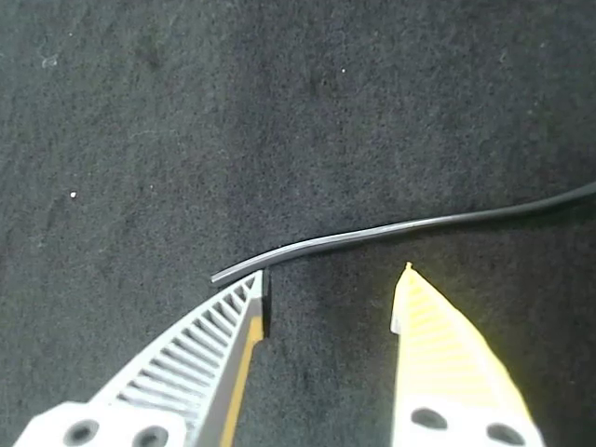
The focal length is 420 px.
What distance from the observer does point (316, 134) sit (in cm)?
18.2

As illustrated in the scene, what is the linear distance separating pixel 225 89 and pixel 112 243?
100mm

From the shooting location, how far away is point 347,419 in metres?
0.166

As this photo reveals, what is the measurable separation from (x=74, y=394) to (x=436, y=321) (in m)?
0.204

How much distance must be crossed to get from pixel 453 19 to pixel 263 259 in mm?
124

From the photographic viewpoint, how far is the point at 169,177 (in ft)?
0.692

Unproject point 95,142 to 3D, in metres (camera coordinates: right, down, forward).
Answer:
(-0.112, -0.044, 0.233)

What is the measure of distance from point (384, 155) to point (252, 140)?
0.062m

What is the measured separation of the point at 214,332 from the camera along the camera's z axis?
0.103 m

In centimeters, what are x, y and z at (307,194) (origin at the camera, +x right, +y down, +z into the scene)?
(0.4, -1.2, 18.1)

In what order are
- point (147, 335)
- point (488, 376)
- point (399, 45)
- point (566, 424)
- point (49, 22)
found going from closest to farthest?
1. point (488, 376)
2. point (566, 424)
3. point (399, 45)
4. point (147, 335)
5. point (49, 22)

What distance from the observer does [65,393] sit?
0.746 ft

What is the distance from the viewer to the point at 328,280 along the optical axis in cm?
17.4

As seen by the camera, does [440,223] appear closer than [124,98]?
Yes

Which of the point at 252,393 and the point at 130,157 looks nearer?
the point at 252,393

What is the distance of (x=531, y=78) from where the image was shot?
152 millimetres

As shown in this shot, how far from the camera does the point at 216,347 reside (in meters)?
0.098

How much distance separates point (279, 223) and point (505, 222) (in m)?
0.089

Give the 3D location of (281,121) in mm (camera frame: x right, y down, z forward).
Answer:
(-7, -45, 189)

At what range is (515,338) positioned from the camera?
14.6cm

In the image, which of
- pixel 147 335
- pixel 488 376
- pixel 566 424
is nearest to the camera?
pixel 488 376

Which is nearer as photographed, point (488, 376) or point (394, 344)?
point (488, 376)
